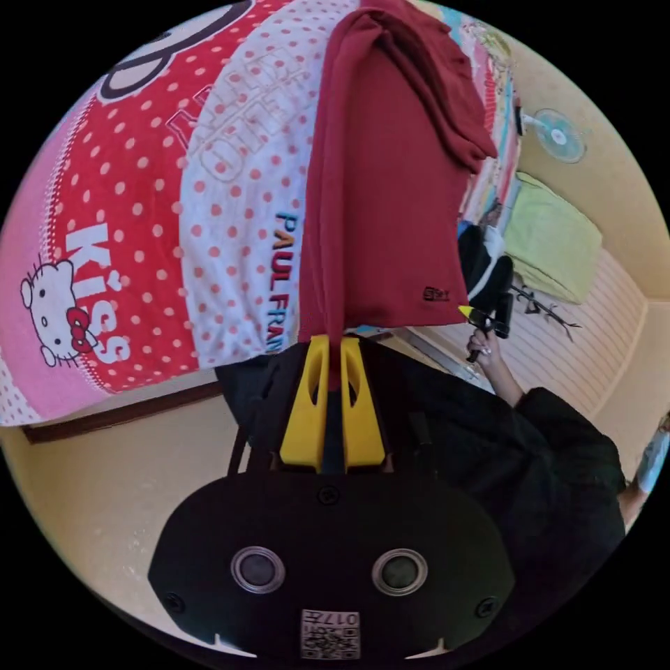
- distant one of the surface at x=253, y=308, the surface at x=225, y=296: the surface at x=253, y=308
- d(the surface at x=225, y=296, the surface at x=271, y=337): 70 mm
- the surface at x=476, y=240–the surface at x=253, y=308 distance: 589 mm
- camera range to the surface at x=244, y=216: 109 mm
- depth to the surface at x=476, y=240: 426 mm
